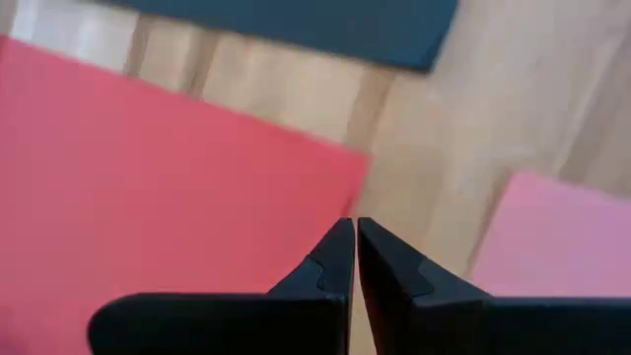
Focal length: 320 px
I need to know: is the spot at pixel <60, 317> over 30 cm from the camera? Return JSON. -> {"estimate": false}
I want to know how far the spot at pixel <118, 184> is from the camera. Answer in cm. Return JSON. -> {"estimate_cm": 20.8}
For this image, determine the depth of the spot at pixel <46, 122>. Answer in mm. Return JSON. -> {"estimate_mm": 222}
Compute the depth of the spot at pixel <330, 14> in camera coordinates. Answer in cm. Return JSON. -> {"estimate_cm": 17.9}
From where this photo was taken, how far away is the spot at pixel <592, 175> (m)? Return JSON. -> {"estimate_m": 0.151}
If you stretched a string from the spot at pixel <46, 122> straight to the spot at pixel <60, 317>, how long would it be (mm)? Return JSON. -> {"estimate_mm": 135}
